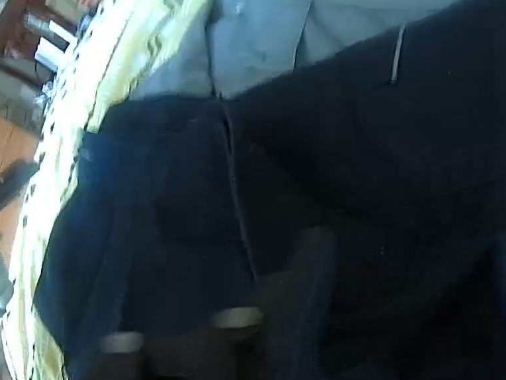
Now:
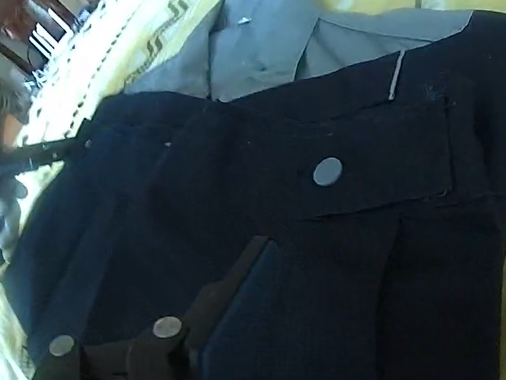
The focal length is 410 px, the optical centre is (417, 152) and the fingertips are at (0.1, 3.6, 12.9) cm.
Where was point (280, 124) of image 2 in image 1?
[283, 116]
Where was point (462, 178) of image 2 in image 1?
[475, 160]
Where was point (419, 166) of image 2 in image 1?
[429, 148]
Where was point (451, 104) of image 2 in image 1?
[458, 78]
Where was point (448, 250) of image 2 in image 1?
[467, 240]
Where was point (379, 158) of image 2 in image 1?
[388, 144]
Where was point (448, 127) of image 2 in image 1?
[457, 104]
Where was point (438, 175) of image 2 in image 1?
[451, 157]
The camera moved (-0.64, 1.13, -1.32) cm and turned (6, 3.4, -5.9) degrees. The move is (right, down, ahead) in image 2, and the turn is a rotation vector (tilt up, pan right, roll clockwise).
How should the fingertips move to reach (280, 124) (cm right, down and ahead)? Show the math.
In image 1: (283, 116)
Lens distortion: small
Without the rotation = (283, 116) rotated by (-6, -3.4, 5.9) degrees = (259, 144)
Disparity in x = 259 − 280 = -21 px
Pixels from centre = 259 − 417 = -158 px
Depth = (focal length × move right − pixels from centre × move ahead) / disparity = (410 × (-0.64) − (-158) × (-1.32)) / (-21) = (-262.4 − 208.56) / (-21) = -470.96 / (-21) = 22.4 cm
Right of the camera ≈ -7.8 cm
Down from the camera ≈ -1.6 cm
From the fingertips = (right, down, depth) − fingertips = (-7.8, -1.6, 22.4) − (0.1, 3.6, 12.9) = (-7.9, -5.2, 9.5) cm
Is that point where the fingertips would close? no
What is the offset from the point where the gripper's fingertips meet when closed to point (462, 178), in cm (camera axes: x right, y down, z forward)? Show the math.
In image 1: (475, 160)
Lens distortion: small
Without the rotation = (475, 160) rotated by (-6, -3.4, 5.9) degrees = (447, 208)
Disparity in y = 208 − 178 = 30 px
Pixels from centre = 208 − 152 = 56 px
Depth = (focal length × move down − pixels from centre × move ahead) / disparity = (410 × 1.13 − 56 × (-1.32)) / 30 = (463.3 − (-73.92)) / 30 = 537.22 / 30 = 17.9 cm
Right of the camera = (x − centre x) × depth / focal length = (462 − 417) × 17.9 / 410 = 2.0 cm
Down from the camera = (y − centre y) × depth / focal length = (178 − 152) × 17.9 / 410 = 1.1 cm
From the fingertips = (right, down, depth) − fingertips = (2.0, 1.1, 17.9) − (0.1, 3.6, 12.9) = (1.9, -2.5, 5.0) cm
Is that point where the fingertips would close? no
